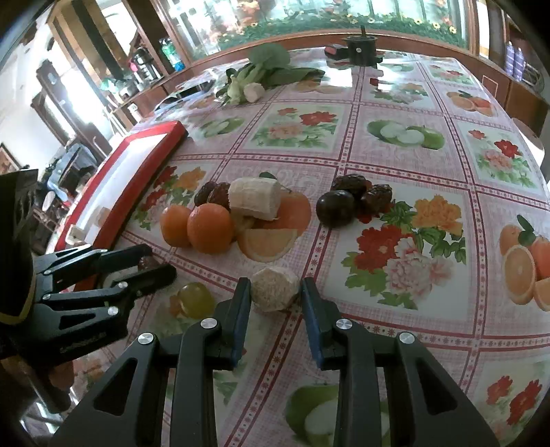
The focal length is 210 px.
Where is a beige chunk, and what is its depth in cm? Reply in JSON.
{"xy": [275, 286], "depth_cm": 11.0}
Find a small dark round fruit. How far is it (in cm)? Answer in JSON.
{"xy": [335, 208], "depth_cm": 13.1}
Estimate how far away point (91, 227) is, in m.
0.251
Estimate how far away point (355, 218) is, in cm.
14.1
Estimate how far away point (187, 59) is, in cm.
101.9
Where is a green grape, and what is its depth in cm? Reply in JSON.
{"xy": [197, 300], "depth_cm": 12.8}
